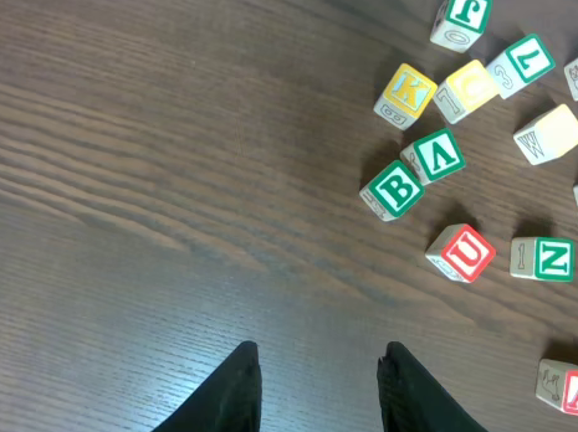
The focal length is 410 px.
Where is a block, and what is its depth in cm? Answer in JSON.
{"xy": [407, 96], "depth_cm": 28.0}
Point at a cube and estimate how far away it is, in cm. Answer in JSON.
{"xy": [393, 191], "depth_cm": 27.4}
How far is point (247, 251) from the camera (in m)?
0.292
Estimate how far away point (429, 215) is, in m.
0.307
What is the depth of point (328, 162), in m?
0.302
